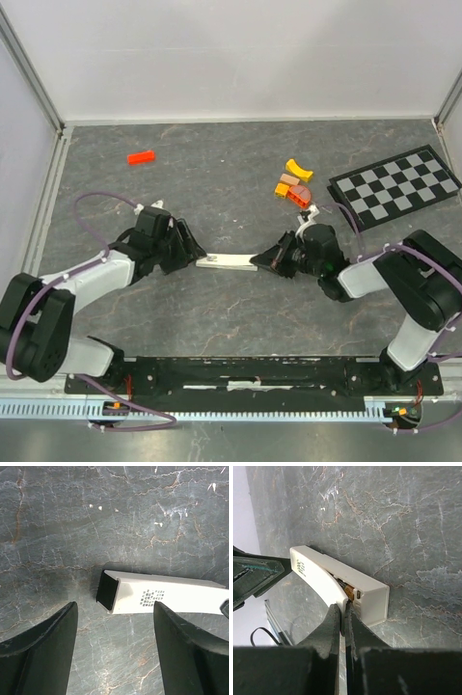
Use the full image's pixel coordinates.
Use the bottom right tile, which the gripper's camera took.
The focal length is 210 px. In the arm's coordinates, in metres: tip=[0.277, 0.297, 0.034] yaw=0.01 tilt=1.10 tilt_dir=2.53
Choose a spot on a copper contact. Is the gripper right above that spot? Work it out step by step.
Copper contact: pixel (350, 592)
Spot straight below the gripper: (376, 598)
Gap right in the picture ≈ -0.001 m
Gap up in the picture ≈ 0.011 m
Picture right, in the arm's axes = (cos(yaw), sin(yaw)) = (cos(0.01), sin(0.01)) = (1.000, 0.010)
Picture up, in the arm's axes = (-sin(yaw), cos(yaw)) = (-0.010, 1.000)
Move = gap right × picture right + gap up × picture up = -0.001 × (1.000, 0.010) + 0.011 × (-0.010, 1.000) = (-0.001, 0.011) m
New position = tip + move = (0.277, 0.297) + (-0.001, 0.011) = (0.276, 0.308) m
Distance to move = √((-0.001)² + 0.011²) = 0.011 m
Lined up (within 0.02 m)? 0.011 < 0.02, so yes
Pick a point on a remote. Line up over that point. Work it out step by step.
Remote: pixel (335, 576)
Spot straight below the gripper: (376, 598)
Gap right in the picture ≈ -0.023 m
Gap up in the picture ≈ 0.016 m
Picture right, in the arm's axes = (cos(yaw), sin(yaw)) = (cos(0.01), sin(0.01)) = (1.000, 0.010)
Picture up, in the arm's axes = (-sin(yaw), cos(yaw)) = (-0.010, 1.000)
Move = gap right × picture right + gap up × picture up = -0.023 × (1.000, 0.010) + 0.016 × (-0.010, 1.000) = (-0.023, 0.016) m
New position = tip + move = (0.277, 0.297) + (-0.023, 0.016) = (0.254, 0.313) m
Distance to move = √((-0.023)² + 0.016²) = 0.028 m
Lined up before the move (within 0.02 m)? 0.028 ≥ 0.02, so no
